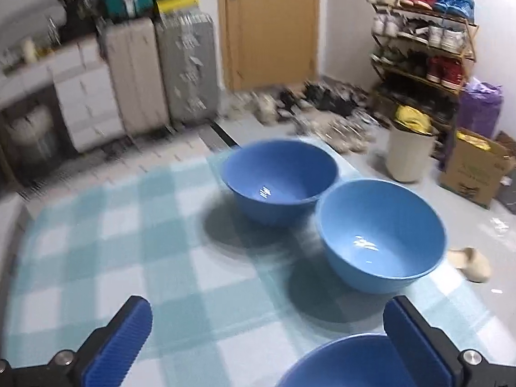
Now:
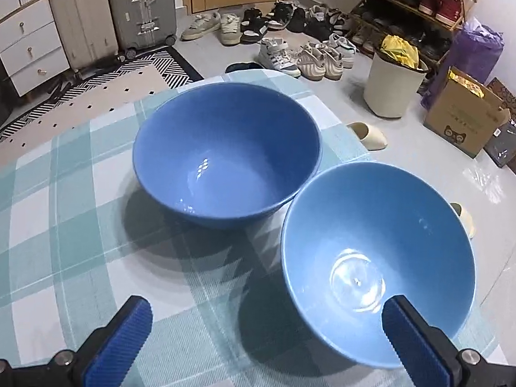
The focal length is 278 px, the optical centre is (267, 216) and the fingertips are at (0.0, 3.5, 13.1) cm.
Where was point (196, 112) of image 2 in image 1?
[249, 158]
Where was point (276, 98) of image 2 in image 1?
[306, 146]
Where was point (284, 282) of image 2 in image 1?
[323, 247]
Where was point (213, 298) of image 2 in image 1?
[269, 270]
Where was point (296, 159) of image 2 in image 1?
[324, 183]
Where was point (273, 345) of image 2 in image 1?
[312, 301]
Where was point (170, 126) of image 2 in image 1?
[233, 168]
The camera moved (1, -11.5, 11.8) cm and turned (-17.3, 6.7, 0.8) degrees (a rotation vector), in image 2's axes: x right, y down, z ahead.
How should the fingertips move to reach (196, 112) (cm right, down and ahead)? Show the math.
Match in image 1: (249, 158)
Lens distortion: too large to triangulate
Depth by eye ≈ 27.7 cm
Right of the camera ≈ -7.5 cm
Down from the camera ≈ -11.2 cm
Offset = (right, down, depth) - fingertips = (-7.5, -11.2, 27.7) - (0.0, 3.5, 13.1) = (-7.5, -14.7, 14.6) cm
If I closed now, would that point be between the fingertips? no
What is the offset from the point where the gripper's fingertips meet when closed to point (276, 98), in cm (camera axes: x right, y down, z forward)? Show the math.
Match in image 1: (306, 146)
Lens distortion: too large to triangulate
Depth by eye ≈ 27.2 cm
Right of the camera ≈ 0.9 cm
Down from the camera ≈ -12.3 cm
Offset = (right, down, depth) - fingertips = (0.9, -12.3, 27.2) - (0.0, 3.5, 13.1) = (0.9, -15.8, 14.1) cm
If I closed now, would that point be between the fingertips? no
